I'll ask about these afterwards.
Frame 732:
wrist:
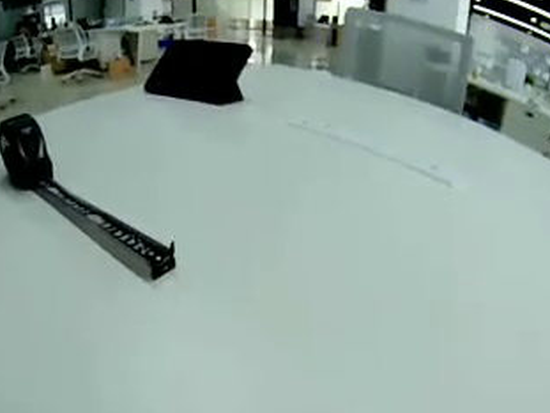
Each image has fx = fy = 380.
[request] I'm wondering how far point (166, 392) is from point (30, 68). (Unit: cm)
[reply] around 531.7 cm
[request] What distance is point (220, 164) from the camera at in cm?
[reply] around 44.6 cm
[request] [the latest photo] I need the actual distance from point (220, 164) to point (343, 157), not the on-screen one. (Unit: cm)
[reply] around 17.0 cm
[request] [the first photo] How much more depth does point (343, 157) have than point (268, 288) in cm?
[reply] around 23.2 cm
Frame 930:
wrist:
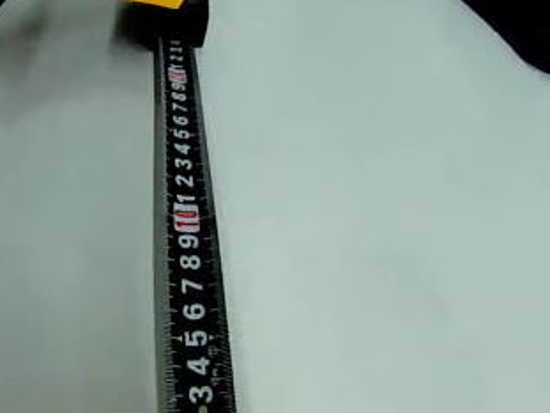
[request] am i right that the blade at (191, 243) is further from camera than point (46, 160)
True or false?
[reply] false
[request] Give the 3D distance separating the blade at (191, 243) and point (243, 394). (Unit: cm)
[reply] around 5.8 cm
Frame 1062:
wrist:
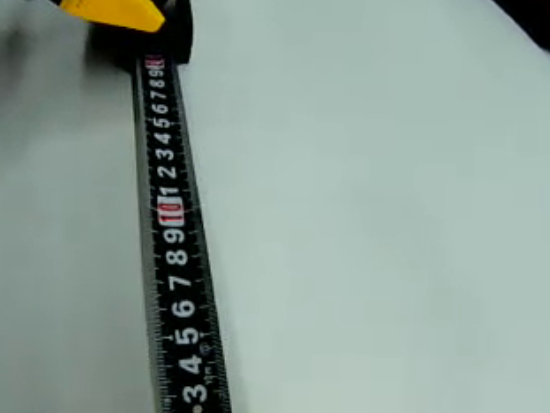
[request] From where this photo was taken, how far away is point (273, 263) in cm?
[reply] around 14.6 cm
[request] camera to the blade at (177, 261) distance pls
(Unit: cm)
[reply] around 12.6 cm
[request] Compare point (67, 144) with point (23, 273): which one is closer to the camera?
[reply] point (23, 273)
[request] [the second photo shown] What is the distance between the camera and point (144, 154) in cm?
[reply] around 17.2 cm
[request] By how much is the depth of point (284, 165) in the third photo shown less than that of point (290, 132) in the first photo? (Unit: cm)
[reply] 39.7 cm
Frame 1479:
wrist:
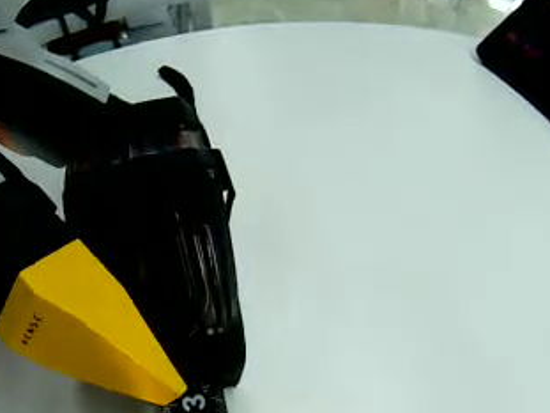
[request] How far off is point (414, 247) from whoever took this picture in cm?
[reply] around 17.6 cm
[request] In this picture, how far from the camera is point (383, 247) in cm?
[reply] around 17.5 cm
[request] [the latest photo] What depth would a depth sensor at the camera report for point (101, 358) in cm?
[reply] around 7.3 cm
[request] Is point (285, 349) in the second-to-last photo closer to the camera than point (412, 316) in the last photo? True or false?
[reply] true
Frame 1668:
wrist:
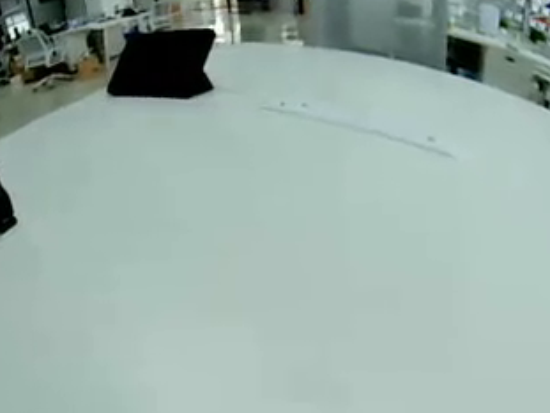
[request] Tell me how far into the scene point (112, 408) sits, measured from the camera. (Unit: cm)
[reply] around 17.6 cm
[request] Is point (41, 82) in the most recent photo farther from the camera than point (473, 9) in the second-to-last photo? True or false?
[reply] true
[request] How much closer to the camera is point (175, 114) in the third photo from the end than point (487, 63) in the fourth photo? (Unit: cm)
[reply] 18.9 cm
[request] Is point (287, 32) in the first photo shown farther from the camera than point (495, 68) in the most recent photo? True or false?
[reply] true
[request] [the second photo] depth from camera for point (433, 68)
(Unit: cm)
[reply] around 25.6 cm
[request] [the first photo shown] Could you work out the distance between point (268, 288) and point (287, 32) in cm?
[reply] around 579.0 cm
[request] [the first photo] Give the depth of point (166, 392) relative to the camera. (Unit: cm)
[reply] around 18.7 cm
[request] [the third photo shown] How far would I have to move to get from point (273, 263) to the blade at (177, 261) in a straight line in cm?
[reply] around 3.9 cm
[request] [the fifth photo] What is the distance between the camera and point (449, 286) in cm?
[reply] around 25.9 cm
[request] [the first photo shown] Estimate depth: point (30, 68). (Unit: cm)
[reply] around 401.3 cm
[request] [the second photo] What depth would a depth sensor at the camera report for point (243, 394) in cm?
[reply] around 12.2 cm
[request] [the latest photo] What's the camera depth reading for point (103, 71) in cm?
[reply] around 368.1 cm
